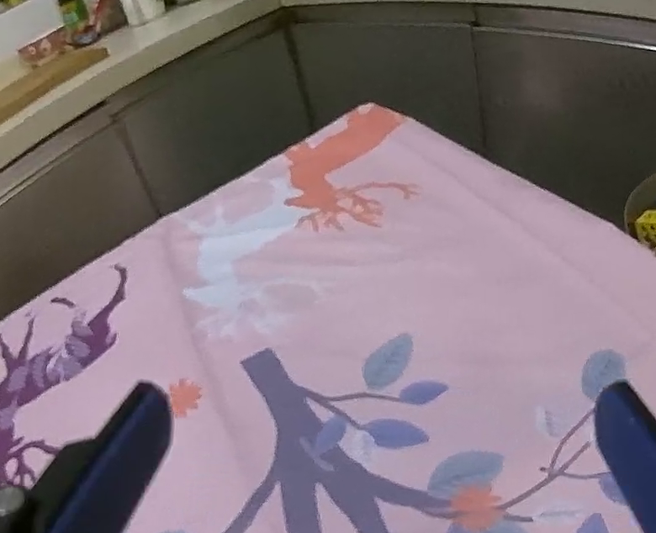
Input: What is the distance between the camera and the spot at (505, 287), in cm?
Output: Roughly 33.9 cm.
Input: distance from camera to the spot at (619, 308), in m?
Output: Roughly 0.299 m.
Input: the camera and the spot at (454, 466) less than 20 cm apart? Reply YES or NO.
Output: NO.
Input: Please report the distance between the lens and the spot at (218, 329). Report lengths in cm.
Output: Roughly 37.8 cm.
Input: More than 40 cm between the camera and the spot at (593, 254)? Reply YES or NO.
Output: NO.
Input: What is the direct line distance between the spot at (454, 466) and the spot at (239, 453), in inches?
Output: Roughly 5.0 in.
